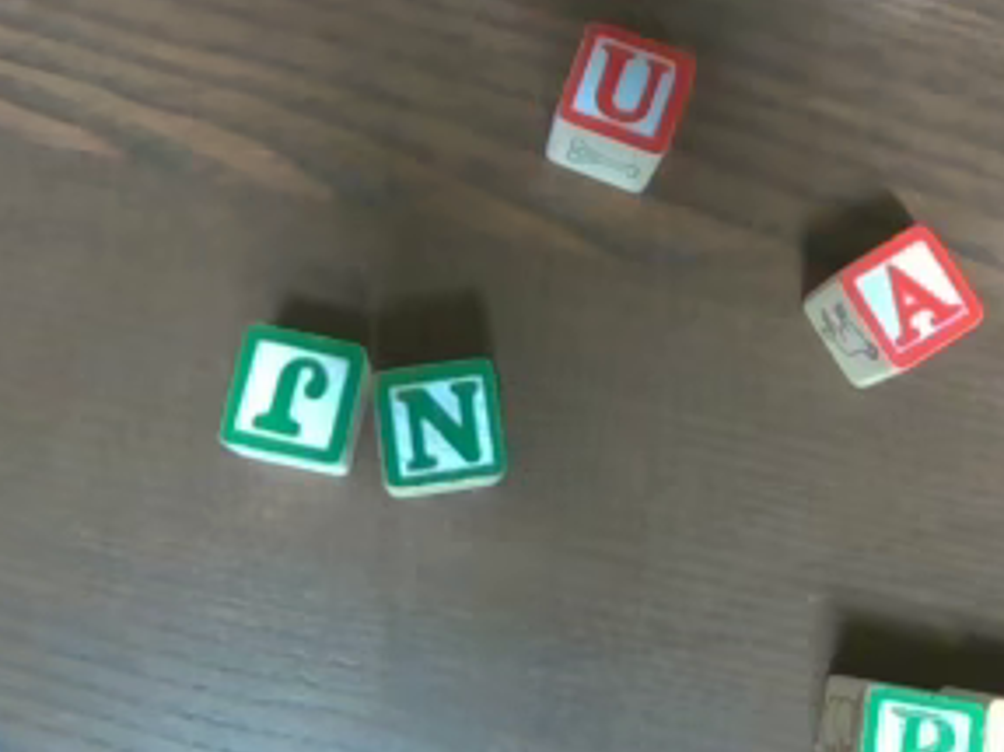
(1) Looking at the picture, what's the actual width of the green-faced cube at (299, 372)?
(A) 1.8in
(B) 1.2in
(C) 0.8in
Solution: (B)
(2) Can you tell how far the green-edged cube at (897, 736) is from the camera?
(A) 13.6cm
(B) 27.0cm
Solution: (B)
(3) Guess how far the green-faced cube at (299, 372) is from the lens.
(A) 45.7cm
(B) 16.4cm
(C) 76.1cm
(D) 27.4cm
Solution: (D)
